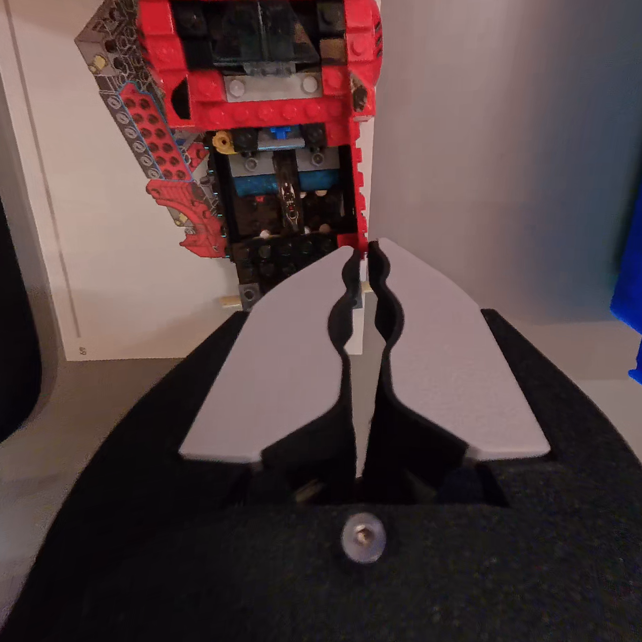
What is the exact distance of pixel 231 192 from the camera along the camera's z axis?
14.7 cm

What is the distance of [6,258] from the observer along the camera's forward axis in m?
0.159

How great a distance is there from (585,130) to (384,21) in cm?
9.8

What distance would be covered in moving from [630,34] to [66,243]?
0.795ft

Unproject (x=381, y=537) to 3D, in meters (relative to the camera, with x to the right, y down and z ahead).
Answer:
(0.009, 0.028, 0.054)

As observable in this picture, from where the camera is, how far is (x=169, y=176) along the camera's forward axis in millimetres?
149

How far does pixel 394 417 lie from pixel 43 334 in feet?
0.551

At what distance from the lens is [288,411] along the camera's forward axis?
7.4cm

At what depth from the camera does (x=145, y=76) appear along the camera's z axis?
134mm

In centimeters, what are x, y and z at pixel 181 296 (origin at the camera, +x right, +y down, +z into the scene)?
(-5.8, -1.2, 17.2)

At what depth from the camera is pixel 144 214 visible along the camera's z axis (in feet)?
0.510

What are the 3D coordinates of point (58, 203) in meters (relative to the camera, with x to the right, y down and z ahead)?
(-0.097, -0.046, 0.153)

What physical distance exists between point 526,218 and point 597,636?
0.520 ft

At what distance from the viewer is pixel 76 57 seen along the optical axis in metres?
0.131

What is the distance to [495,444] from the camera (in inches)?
2.52

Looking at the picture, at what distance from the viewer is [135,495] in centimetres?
6.6
